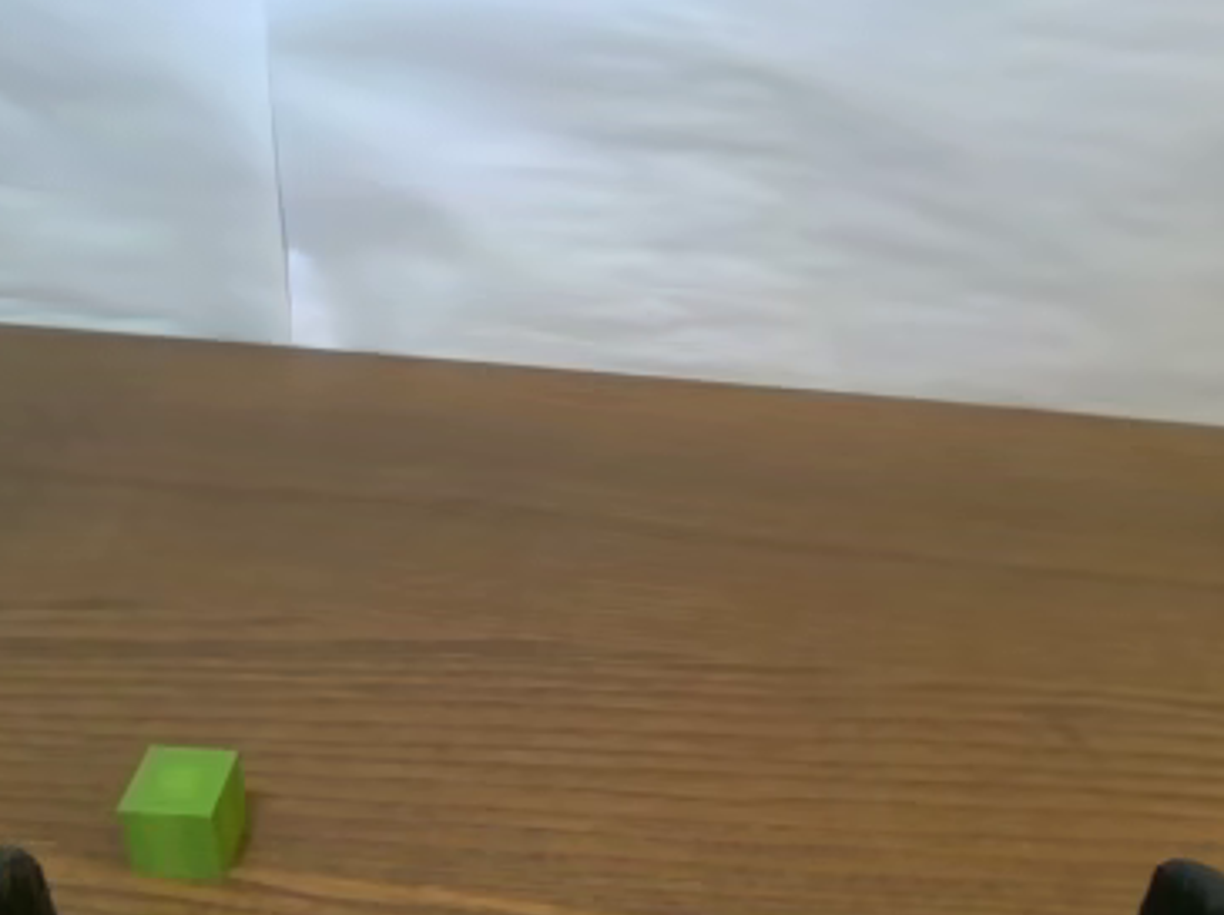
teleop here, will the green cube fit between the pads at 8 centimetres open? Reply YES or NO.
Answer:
YES
